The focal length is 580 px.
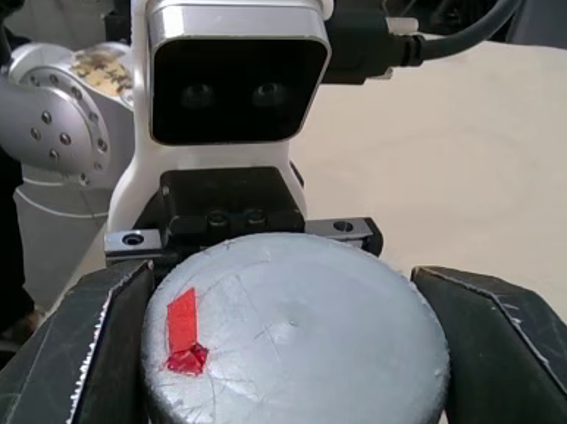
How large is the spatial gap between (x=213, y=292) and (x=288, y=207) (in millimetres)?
68

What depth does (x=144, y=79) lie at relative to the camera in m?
0.137

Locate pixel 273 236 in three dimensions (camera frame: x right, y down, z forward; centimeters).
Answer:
(-0.2, 0.5, 10.8)

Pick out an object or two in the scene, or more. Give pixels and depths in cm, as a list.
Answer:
- ribbed grey lid (284, 361): 8.1 cm

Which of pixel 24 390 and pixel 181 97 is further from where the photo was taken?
pixel 181 97

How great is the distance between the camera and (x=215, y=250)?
0.334 ft

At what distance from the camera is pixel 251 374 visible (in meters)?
0.079

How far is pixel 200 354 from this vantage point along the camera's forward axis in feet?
0.270

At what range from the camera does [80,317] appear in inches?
2.89

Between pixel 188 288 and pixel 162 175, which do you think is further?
pixel 162 175

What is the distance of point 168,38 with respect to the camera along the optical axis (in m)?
0.121

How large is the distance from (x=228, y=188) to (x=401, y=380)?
9.0 cm

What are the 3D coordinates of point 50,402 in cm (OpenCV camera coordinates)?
(-2.5, 2.0, 5.9)

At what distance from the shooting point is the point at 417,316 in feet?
0.303

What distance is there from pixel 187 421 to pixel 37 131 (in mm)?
206

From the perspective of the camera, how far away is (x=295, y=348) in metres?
0.083

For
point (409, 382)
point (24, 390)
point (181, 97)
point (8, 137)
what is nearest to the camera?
point (24, 390)
